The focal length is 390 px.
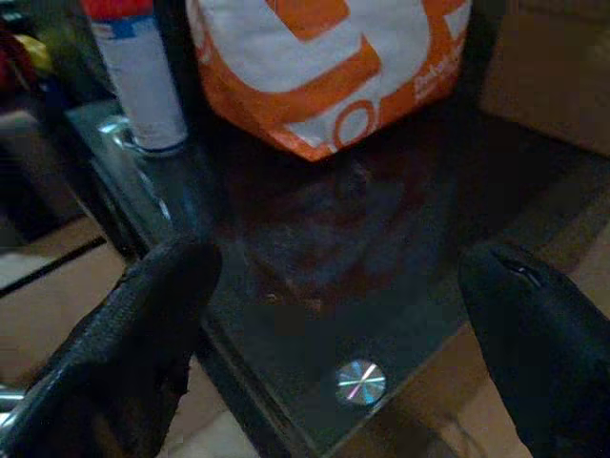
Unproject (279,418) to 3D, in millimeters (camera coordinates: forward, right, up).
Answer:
(249, -18, -122)

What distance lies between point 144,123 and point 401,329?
0.335 m

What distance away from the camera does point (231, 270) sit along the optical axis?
336 mm

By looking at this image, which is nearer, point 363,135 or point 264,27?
point 264,27

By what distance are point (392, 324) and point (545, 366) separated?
0.224 meters

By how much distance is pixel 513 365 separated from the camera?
0.075 m

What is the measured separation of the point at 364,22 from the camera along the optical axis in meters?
0.335

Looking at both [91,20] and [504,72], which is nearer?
[91,20]

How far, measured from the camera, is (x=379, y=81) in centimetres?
38.1

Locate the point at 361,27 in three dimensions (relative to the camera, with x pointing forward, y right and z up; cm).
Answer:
(33.7, 4.7, 17.7)

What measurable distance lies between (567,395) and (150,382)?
69 mm

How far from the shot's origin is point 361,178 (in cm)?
41.0

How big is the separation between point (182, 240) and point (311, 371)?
0.199 meters

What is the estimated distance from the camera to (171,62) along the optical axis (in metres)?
0.415

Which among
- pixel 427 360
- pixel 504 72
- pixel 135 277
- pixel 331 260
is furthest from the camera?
pixel 504 72

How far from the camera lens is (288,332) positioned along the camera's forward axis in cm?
28.8

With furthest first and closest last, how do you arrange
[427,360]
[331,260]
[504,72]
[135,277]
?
1. [504,72]
2. [331,260]
3. [427,360]
4. [135,277]

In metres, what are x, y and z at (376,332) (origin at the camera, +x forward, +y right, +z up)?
(0.281, 0.050, -0.075)

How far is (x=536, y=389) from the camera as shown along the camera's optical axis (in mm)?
69

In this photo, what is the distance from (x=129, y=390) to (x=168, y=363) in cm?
1.1

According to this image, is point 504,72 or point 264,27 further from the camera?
point 504,72

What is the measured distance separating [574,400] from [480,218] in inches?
12.99

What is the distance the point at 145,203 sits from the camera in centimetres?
41.1
